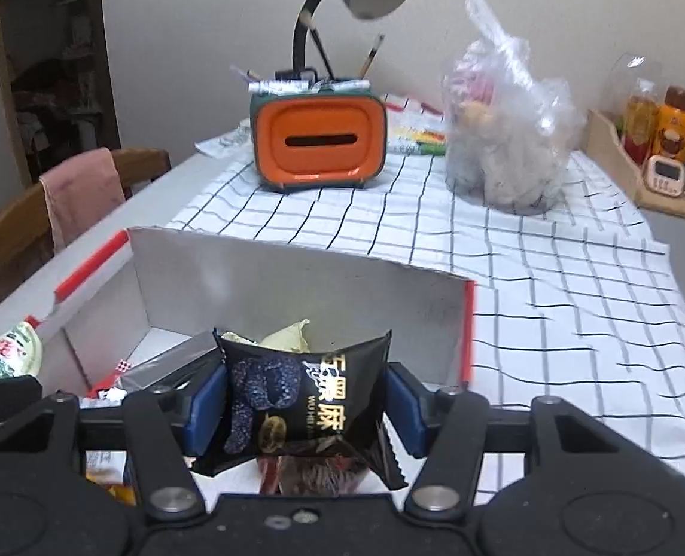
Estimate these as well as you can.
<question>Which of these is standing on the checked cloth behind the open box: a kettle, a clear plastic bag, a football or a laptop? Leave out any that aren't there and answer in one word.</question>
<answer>Bag</answer>
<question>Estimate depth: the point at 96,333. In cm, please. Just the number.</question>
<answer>31.1</answer>
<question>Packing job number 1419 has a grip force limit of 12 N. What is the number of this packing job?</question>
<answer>The packing job number is 1419.</answer>
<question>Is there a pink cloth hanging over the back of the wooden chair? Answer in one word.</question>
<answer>Yes</answer>
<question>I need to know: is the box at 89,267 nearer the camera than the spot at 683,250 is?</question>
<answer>Yep</answer>
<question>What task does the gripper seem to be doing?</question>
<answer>It seems to be picking up a packet and moving it into or out of an open box.</answer>
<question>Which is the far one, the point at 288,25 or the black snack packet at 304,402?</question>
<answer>point at 288,25</answer>
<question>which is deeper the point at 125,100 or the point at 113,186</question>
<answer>point at 125,100</answer>
